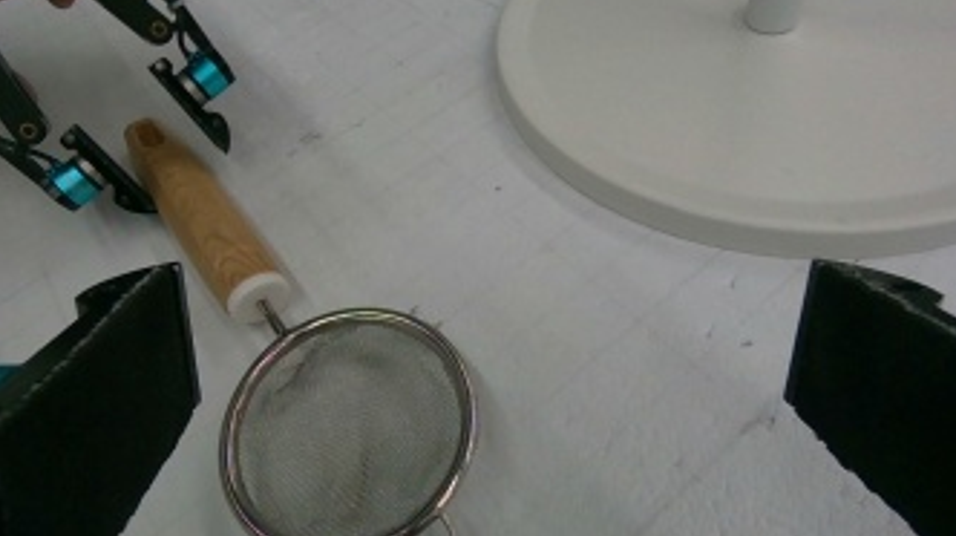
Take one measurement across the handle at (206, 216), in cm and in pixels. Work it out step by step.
Real span ≈ 2.4 cm
Edges: (176, 240), (231, 197)
Span in pixels = √((231 - 176)² + (240 - 197)²) = 70 px
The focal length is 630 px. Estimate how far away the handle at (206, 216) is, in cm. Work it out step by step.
Distance from the camera = focal length · real span / span in pixels = 630 · 2.4 / 70 = 21.6 cm
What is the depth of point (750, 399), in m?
0.163
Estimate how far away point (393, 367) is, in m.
0.186
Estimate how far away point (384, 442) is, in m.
0.172
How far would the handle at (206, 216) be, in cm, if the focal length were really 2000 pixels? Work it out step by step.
Distance from the camera = focal length · real span / span in pixels = 2000 · 2.4 / 70 = 68.6 cm
